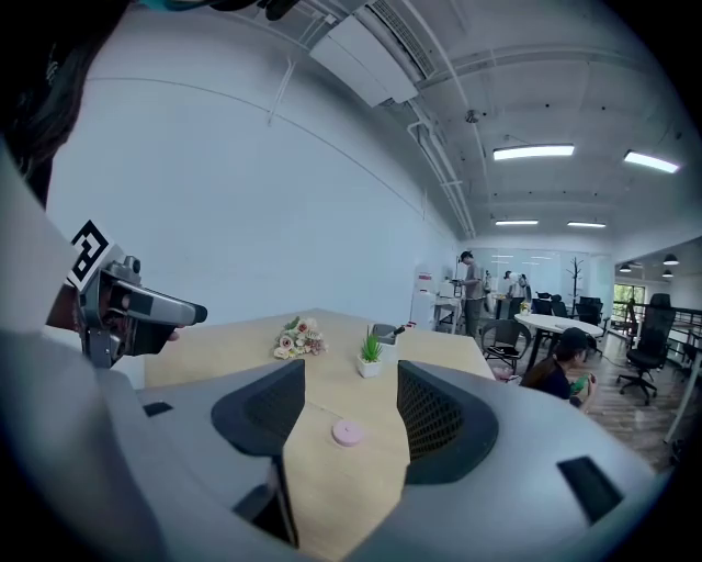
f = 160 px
**Question:** Compute the depth of the tape measure at (348, 434) in camera coordinates.
A) 21.5 centimeters B) 4.1 centimeters C) 7.1 centimeters D) 12.4 centimeters
**Answer:** A) 21.5 centimeters

**Question:** Based on this photo, what's the distance between the tape measure at (348, 434) and the spot at (442, 250)?
A) 221.7 centimeters B) 435.5 centimeters C) 112.9 centimeters
**Answer:** B) 435.5 centimeters

**Question:** what is distance of the spot at (472, 164) to the camera
A) 276.5 centimeters B) 175.9 centimeters C) 434.8 centimeters
**Answer:** A) 276.5 centimeters

**Question:** Guess how far the spot at (246, 195) is from the lens.
A) 83.4 centimeters B) 44.9 centimeters
**Answer:** A) 83.4 centimeters

